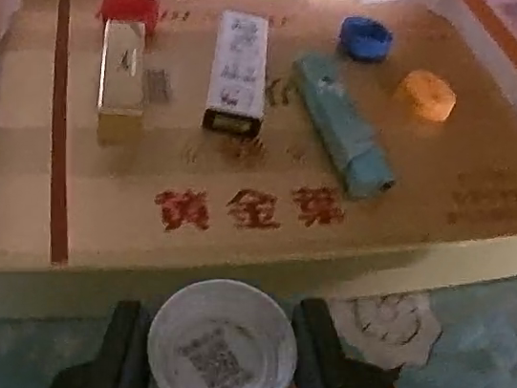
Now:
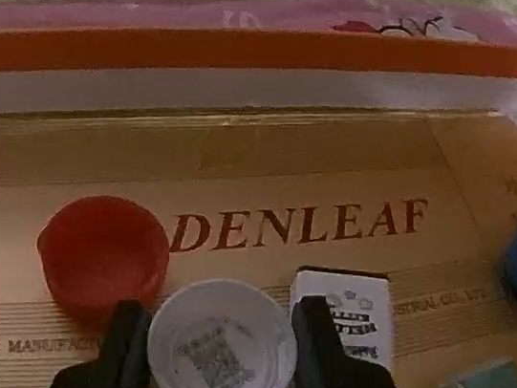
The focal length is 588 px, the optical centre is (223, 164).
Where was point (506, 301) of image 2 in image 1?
[338, 56]
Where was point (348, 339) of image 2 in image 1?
[239, 33]
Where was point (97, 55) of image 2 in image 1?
out of view
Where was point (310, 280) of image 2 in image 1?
[222, 16]
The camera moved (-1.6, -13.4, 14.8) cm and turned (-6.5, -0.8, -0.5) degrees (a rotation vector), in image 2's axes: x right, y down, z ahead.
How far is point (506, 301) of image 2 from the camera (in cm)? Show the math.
In image 1: (338, 56)
Lens distortion: too large to triangulate
Depth by eye: about 15.5 cm
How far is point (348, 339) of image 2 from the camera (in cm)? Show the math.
In image 1: (239, 33)
Lens distortion: too large to triangulate
Depth by eye: about 12.4 cm
